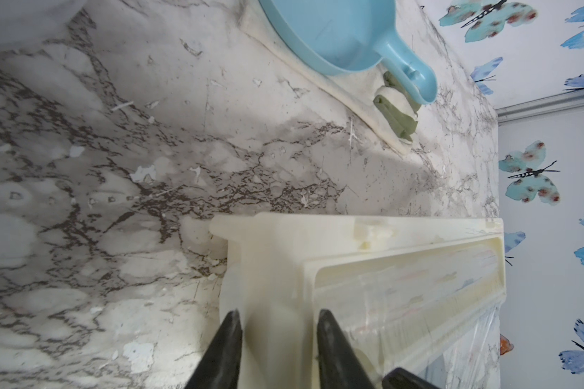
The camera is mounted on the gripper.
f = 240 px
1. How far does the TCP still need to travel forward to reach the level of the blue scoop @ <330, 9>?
7.7 in
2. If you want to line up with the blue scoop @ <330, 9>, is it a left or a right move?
right
